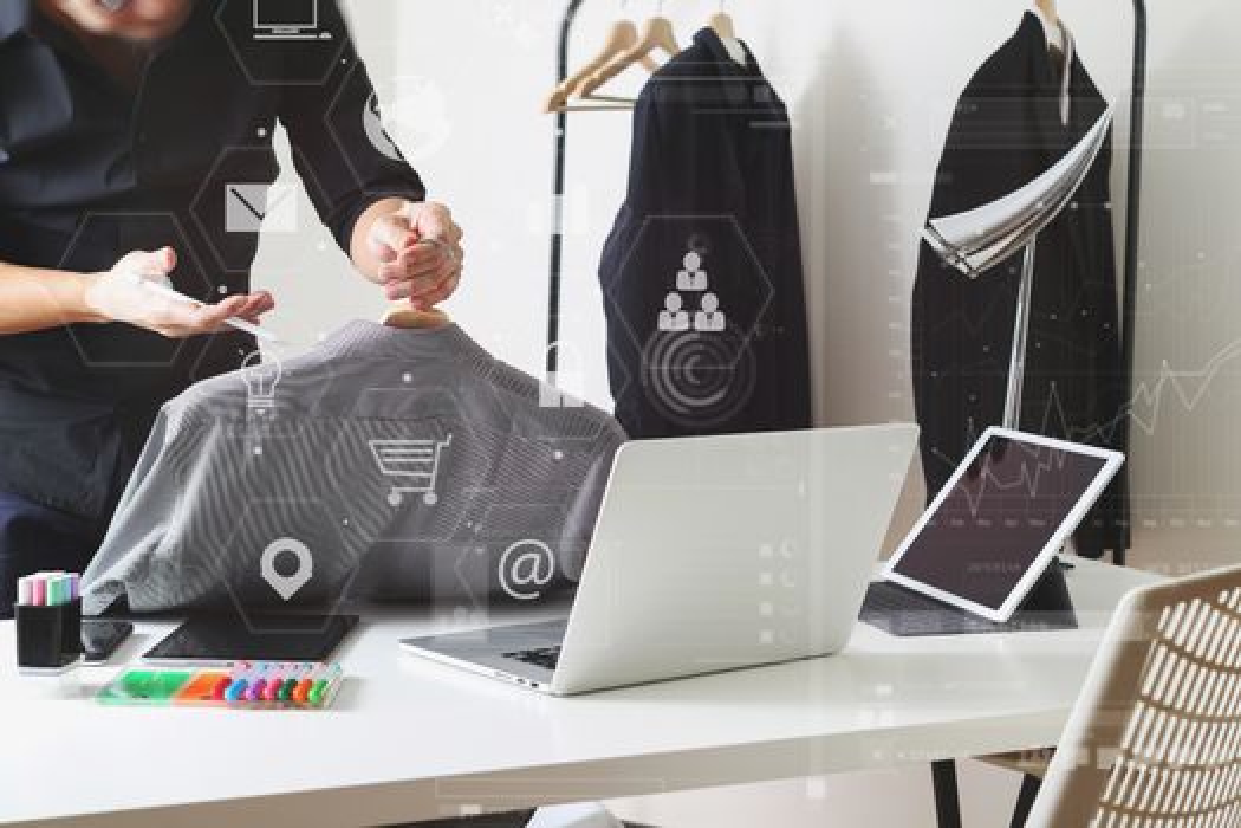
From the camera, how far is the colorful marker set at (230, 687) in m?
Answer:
1.96 m
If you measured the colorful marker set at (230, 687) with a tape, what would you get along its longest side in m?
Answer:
0.21 m
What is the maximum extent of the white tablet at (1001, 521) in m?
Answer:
0.23 m
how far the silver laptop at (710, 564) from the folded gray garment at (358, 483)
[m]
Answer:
0.43 m
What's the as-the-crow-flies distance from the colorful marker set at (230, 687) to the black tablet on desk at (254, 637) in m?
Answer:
0.21 m
